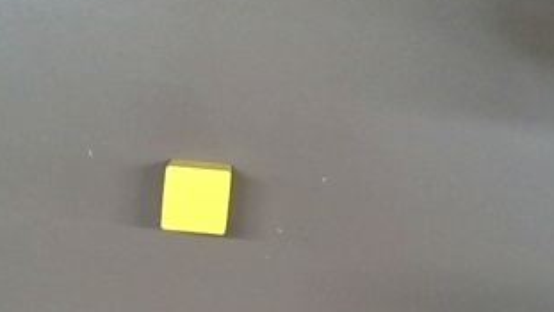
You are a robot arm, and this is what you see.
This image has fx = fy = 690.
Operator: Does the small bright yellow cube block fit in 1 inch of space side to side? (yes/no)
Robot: No.
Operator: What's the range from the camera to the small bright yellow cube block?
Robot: Close to 20.5 inches.
